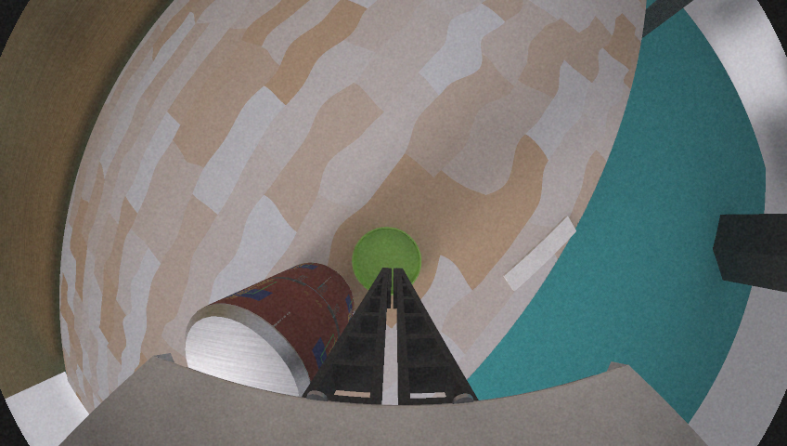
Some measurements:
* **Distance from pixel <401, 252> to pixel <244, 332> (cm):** 13.5
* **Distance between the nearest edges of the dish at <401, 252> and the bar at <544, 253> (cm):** 7.0
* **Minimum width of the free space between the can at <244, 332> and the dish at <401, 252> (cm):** 1.0
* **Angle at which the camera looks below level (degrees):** 89
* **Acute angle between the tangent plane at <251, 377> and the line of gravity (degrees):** 90
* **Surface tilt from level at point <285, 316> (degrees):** 90
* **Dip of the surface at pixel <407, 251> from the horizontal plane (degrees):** 0
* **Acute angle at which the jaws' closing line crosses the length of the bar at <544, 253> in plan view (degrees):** 39
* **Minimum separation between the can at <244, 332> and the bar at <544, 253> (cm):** 12.2
